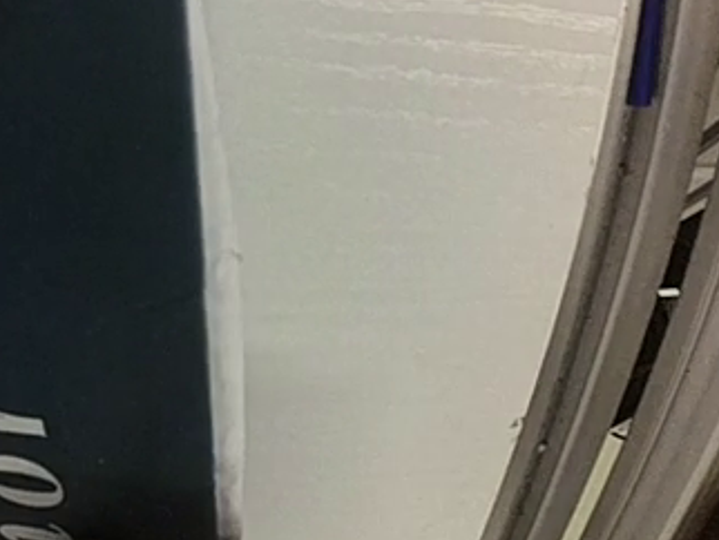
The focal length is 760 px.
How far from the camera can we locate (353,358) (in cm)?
12.4

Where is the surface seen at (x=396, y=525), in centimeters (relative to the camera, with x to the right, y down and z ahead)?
(0.9, 5.2, 15.1)

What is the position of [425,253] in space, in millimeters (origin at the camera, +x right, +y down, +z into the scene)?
(10, -2, 115)

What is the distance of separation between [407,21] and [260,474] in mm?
84

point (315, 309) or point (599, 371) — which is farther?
point (599, 371)

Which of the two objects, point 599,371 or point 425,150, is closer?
point 425,150

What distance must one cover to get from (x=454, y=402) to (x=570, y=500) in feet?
0.156

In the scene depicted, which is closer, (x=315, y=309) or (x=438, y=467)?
(x=315, y=309)

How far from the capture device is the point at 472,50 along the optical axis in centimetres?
9.9

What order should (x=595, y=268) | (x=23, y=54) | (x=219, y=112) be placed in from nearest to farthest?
1. (x=23, y=54)
2. (x=219, y=112)
3. (x=595, y=268)

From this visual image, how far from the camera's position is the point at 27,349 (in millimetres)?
87

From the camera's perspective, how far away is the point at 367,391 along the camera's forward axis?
0.129 meters

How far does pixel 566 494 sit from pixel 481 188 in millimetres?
80

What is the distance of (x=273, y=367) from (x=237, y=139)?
40 millimetres

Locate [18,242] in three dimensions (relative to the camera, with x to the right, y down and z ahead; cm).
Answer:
(-3.8, -0.3, 8.0)

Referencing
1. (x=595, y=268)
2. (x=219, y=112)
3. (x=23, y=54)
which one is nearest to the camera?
(x=23, y=54)

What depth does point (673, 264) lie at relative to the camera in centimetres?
12.5

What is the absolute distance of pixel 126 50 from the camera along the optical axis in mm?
74

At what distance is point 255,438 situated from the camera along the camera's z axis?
0.131 metres

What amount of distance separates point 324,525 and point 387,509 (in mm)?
13

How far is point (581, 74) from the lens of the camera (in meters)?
0.104

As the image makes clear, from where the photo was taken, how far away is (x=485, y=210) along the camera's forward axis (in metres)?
0.113
